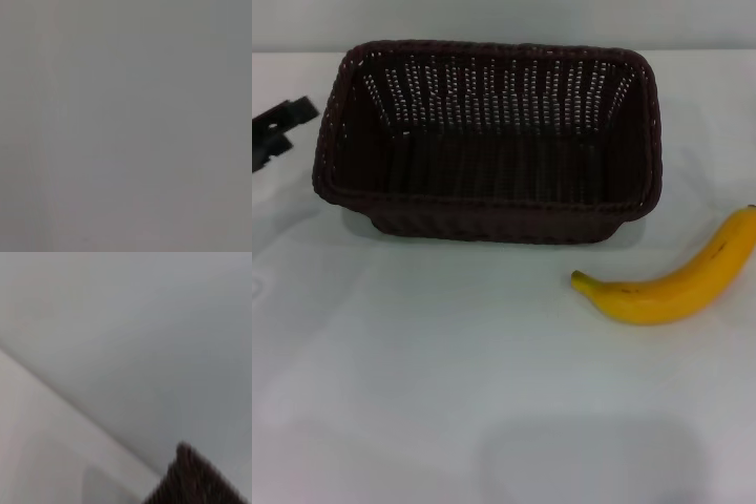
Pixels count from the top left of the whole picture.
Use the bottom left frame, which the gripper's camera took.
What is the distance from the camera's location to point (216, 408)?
1.487 feet

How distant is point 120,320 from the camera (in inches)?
14.47

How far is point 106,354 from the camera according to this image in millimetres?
391

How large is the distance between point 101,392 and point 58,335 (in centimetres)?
9.6

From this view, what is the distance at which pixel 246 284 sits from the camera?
0.35 metres

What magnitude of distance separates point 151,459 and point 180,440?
0.06 meters

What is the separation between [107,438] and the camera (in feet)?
1.45

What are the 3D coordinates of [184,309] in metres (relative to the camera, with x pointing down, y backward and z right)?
(-0.079, -0.365, 0.067)

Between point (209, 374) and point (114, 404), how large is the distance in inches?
5.26

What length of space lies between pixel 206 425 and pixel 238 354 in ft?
0.40

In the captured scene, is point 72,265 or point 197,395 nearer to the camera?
point 72,265

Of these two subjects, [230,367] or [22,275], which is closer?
[22,275]

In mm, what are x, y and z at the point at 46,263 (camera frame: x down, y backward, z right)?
(-115, -328, -79)

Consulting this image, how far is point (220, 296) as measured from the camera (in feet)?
1.18

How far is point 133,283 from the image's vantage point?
0.34 metres

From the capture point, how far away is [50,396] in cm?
39.4

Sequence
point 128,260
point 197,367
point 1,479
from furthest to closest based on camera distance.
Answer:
point 197,367 > point 128,260 > point 1,479
